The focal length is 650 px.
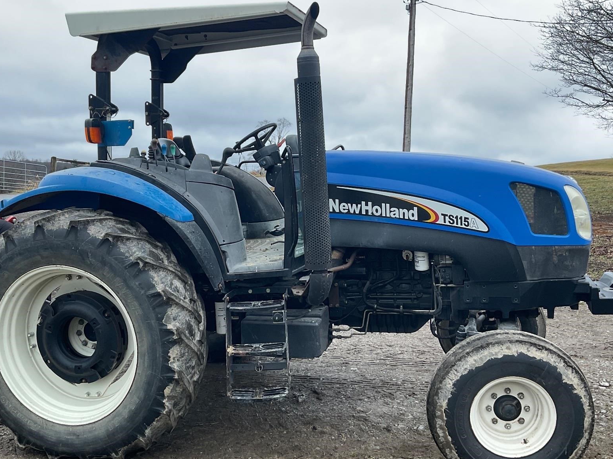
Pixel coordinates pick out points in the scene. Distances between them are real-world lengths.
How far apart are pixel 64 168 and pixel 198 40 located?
117 centimetres

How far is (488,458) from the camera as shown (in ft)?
9.88

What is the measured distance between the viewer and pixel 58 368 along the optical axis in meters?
3.39

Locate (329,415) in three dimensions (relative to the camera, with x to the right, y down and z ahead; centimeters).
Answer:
(14, 114, 402)

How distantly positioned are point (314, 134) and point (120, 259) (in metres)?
1.10

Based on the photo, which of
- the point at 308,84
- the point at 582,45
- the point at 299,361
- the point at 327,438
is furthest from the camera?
the point at 582,45

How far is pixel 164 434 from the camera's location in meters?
3.41

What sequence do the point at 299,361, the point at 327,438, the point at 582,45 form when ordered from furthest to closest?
the point at 582,45
the point at 299,361
the point at 327,438

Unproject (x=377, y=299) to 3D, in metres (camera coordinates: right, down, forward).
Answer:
(0.41, 0.40, 3.78)

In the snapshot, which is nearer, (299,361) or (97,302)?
(97,302)

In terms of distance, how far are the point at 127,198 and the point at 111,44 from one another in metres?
0.96

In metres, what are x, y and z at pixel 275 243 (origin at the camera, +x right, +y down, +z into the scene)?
(-0.19, 0.08, 3.94)

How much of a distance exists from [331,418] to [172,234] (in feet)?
4.87

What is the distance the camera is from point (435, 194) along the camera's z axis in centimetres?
338

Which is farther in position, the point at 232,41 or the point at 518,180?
the point at 232,41

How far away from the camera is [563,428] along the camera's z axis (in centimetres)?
303

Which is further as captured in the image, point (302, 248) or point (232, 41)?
point (232, 41)

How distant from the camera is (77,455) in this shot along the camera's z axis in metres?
3.21

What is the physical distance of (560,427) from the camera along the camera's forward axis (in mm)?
3030

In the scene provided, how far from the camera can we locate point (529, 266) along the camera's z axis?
3.43 metres

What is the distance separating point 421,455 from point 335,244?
1184 millimetres

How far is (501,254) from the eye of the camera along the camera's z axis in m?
3.41

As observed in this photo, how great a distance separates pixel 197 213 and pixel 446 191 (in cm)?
129
